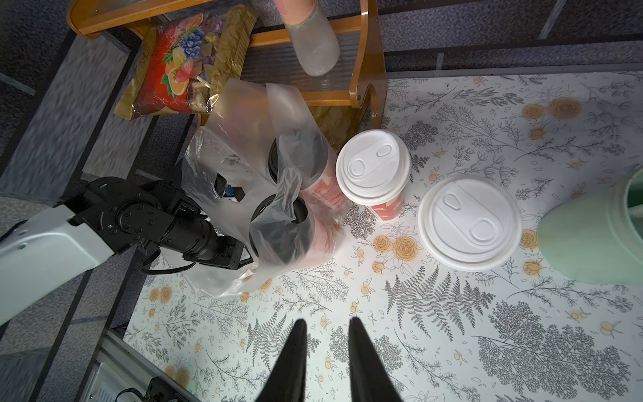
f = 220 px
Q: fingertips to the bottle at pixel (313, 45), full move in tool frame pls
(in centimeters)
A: The TCP reaches the bottle at pixel (313, 45) after a tool-frame translation of 1.9 centimeters to the left, 13.2 centimeters up and 31.6 centimeters forward.
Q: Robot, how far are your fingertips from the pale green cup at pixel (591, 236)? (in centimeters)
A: My estimate: 31.5 centimeters.
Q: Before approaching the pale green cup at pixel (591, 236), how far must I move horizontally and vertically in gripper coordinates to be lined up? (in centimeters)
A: It's 28.0 centimeters to the right and 4.7 centimeters down in the gripper's frame.
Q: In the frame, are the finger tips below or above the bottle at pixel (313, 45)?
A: In the frame, the finger tips are below the bottle at pixel (313, 45).
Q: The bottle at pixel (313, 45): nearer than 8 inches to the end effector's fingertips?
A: No
